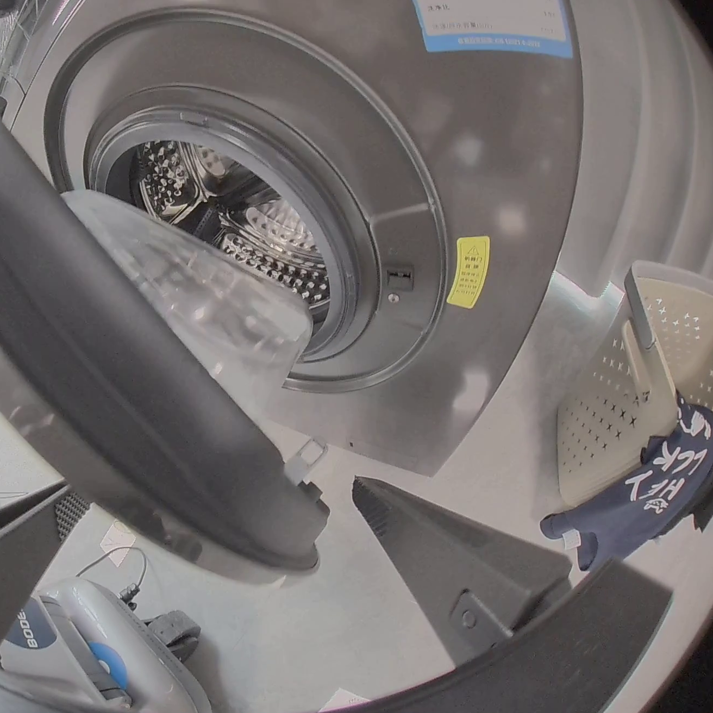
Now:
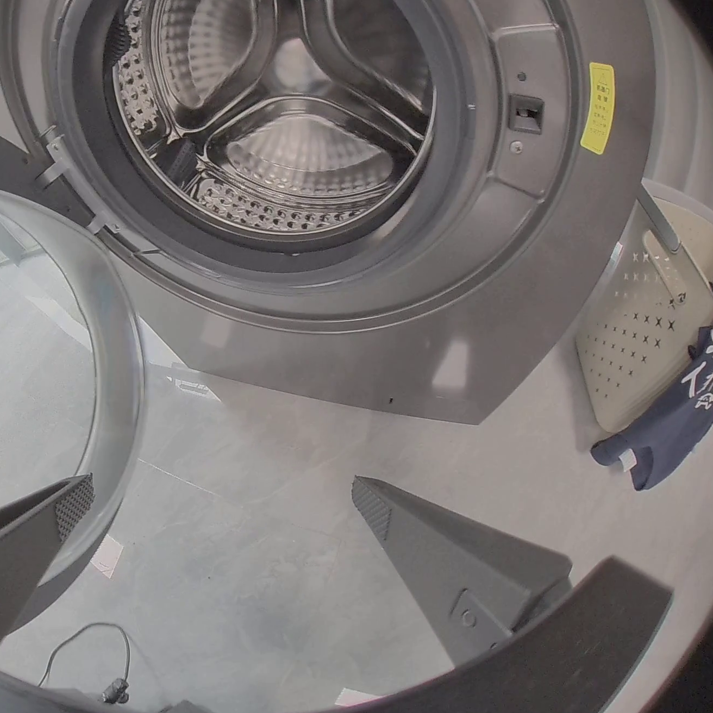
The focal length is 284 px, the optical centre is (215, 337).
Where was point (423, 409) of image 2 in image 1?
[380, 455]
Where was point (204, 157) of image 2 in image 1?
[226, 216]
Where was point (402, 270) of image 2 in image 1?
[328, 359]
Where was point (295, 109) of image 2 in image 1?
hidden
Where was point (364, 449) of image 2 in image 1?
[328, 479]
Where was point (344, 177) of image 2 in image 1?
hidden
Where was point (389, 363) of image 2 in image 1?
[339, 417]
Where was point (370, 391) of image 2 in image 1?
[333, 433]
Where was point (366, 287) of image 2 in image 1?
[307, 364]
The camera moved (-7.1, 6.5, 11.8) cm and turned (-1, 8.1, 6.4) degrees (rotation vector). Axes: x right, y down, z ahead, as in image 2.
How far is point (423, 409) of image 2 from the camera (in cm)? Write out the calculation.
Match in image 1: (380, 455)
Lens distortion: too large to triangulate
Depth ≈ 37.6 cm
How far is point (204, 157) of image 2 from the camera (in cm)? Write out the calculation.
Match in image 1: (226, 216)
Lens distortion: too large to triangulate
Depth ≈ 50.0 cm
